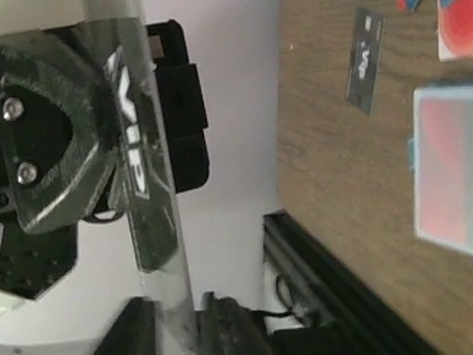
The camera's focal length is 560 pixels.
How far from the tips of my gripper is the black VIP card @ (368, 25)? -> approx. 427 mm
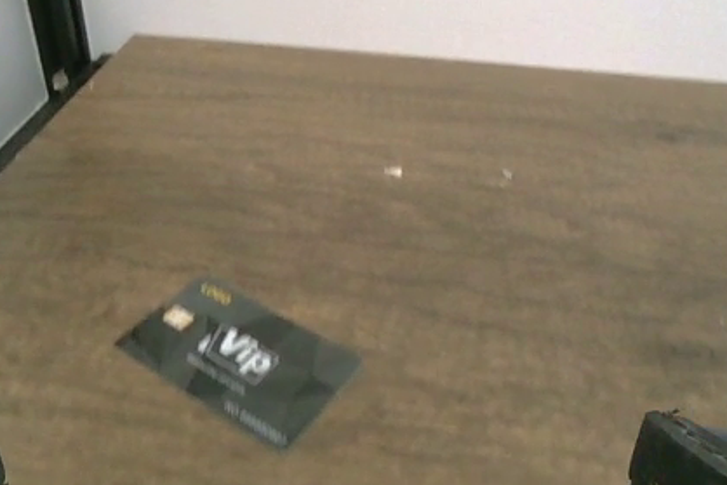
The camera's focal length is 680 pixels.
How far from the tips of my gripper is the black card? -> approx. 172 mm
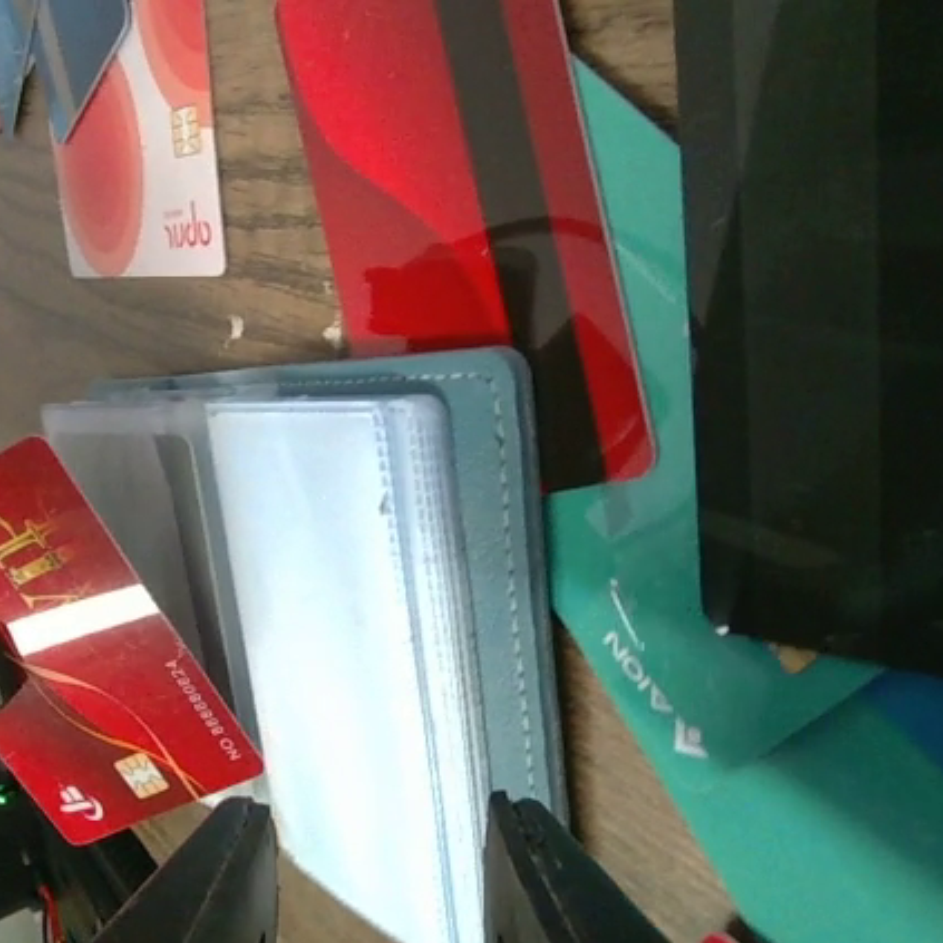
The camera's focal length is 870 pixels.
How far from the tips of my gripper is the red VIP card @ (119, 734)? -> approx. 109 mm
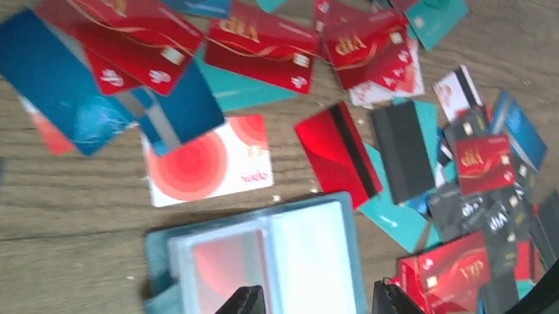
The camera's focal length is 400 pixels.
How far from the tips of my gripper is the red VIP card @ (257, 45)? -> approx. 241 mm
